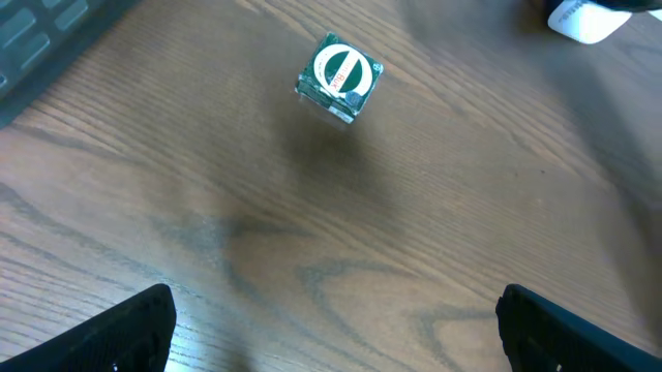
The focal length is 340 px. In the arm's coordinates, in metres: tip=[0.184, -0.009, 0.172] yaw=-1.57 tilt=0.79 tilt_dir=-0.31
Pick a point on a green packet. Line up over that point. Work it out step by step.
Green packet: pixel (338, 76)
Going straight down, the gripper lands at: (263, 291)
Error right in the image: about 0.051 m
Error up in the image: about 0.185 m
Image right, in the arm's axes = (cos(yaw), sin(yaw)) = (cos(-1.57), sin(-1.57)) = (0.001, -1.000)
Image up, in the arm's axes = (-sin(yaw), cos(yaw)) = (1.000, 0.001)
Move = error right * image right + error up * image up = 0.051 * (0.001, -1.000) + 0.185 * (1.000, 0.001) = (0.185, -0.051) m
Target = tip + move = (0.184, -0.009) + (0.185, -0.051) = (0.369, -0.060) m
Length of the move = sqrt(0.185^2 + (-0.051)^2) = 0.192 m
Lined up before the move (within 0.02 m)? 0.192 >= 0.02, so no
